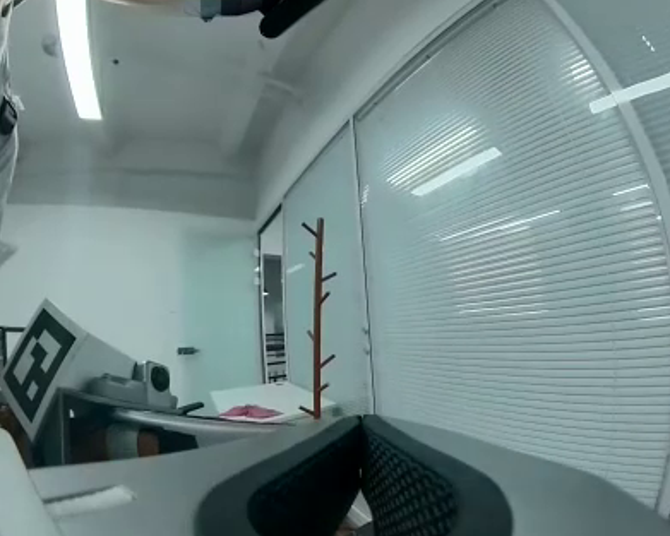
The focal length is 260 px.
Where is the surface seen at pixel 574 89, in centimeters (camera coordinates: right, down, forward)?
(60.4, -49.8, 44.4)

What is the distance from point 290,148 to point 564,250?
2.141 meters

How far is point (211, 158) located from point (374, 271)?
2.885 m

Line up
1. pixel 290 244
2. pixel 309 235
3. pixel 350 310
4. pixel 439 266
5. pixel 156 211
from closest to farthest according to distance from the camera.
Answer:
pixel 439 266, pixel 350 310, pixel 309 235, pixel 290 244, pixel 156 211

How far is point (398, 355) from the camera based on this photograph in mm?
956

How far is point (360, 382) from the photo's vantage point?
3.749ft

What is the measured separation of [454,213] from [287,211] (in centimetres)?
159.4

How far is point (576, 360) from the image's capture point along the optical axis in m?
0.430

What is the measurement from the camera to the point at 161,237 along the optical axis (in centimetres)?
262.9

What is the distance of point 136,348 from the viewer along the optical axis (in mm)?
2299

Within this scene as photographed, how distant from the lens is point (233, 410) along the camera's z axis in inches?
50.68

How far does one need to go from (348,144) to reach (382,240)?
0.641m

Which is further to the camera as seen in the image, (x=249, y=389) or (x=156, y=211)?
(x=156, y=211)

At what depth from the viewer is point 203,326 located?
263.1cm

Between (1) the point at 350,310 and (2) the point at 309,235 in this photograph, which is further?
(2) the point at 309,235

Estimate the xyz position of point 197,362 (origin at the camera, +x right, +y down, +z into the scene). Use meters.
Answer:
(-1.482, 0.966, 2.522)

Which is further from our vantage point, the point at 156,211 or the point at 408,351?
the point at 156,211

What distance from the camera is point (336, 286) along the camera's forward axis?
54.21 inches

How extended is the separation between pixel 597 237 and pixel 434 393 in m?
0.686

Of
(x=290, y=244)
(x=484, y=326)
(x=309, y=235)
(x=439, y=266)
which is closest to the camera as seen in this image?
(x=484, y=326)

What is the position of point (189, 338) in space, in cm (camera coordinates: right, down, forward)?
(-156.2, 71.0, 254.4)

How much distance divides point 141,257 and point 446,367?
3.035 metres

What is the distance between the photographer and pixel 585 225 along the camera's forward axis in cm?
44.7
